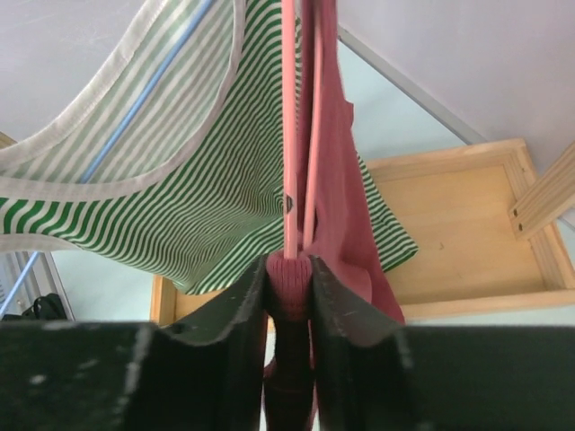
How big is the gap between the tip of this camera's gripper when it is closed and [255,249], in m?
0.396

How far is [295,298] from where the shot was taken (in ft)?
0.400

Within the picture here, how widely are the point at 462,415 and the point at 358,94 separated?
68.2cm

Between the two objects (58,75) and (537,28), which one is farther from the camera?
(58,75)

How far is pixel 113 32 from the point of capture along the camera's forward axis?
0.554 metres

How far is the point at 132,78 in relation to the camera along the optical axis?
23.4 cm

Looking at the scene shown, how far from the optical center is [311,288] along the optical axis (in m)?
0.123

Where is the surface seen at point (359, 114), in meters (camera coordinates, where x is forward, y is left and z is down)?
(0.638, -0.124, -0.188)

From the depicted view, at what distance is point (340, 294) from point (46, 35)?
2.036 ft

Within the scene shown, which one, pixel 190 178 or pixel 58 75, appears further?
pixel 58 75

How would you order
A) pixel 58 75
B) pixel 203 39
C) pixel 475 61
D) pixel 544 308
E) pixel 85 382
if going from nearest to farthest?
pixel 85 382 → pixel 203 39 → pixel 544 308 → pixel 475 61 → pixel 58 75

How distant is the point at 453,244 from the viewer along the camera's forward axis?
1.677ft

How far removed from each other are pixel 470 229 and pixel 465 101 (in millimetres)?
214

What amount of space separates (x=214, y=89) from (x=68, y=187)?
5.30 inches

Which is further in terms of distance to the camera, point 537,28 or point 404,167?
point 404,167

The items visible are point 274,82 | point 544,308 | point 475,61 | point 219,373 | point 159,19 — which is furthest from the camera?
point 475,61

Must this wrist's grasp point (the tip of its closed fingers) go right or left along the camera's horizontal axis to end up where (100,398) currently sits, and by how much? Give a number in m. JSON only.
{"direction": "left", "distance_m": 0.016}

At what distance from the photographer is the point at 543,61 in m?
0.412

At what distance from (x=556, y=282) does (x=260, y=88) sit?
0.434 m

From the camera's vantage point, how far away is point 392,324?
7.5 cm

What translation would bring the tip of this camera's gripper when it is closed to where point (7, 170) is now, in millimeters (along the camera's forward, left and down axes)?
(43, 156, -43)

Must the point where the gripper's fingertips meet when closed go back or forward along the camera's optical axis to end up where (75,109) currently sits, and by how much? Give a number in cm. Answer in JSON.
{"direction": "forward", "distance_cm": 6.4}

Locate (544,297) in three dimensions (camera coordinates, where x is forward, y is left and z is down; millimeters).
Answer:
(423, -307, 97)

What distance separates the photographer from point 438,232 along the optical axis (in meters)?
0.522

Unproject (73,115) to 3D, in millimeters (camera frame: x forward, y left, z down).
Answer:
(214, 134, -63)

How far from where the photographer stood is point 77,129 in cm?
21.8

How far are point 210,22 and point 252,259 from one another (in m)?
0.346
